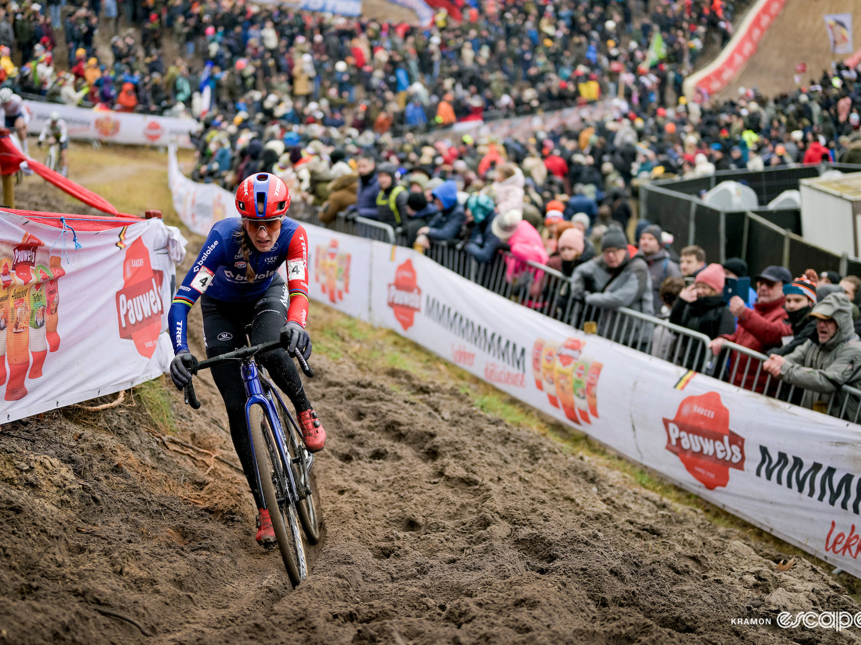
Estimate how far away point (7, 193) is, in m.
7.91
